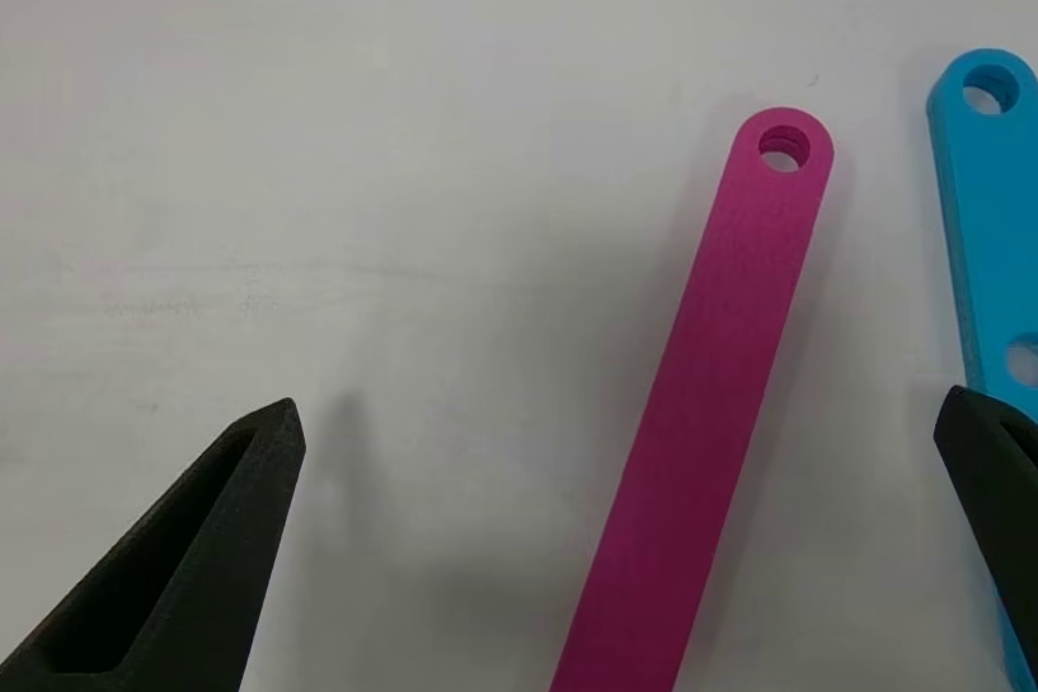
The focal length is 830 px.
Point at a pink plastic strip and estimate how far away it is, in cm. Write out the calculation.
Location: (660, 537)
Edges: (630, 458), (734, 490)
Size in pixels = sqrt((734 - 630)^2 + (490 - 458)^2) = 109 px
True size: about 1.8 cm
Distance = focal length * true size / size in pixels = 830 * 1.8 / 109 = 13.7 cm
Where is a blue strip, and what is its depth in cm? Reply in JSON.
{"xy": [992, 150], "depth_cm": 14.5}
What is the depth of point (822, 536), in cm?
13.9
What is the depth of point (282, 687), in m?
0.137
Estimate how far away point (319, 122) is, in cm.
15.9
